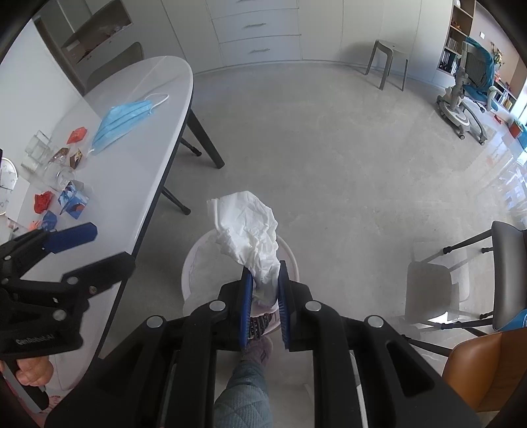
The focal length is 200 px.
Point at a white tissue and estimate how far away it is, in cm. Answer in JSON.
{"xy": [246, 225], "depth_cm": 11.1}
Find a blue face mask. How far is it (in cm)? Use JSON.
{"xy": [119, 120], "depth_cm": 29.3}
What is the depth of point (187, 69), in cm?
38.0
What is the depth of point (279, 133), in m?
1.232
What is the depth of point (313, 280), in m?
0.871
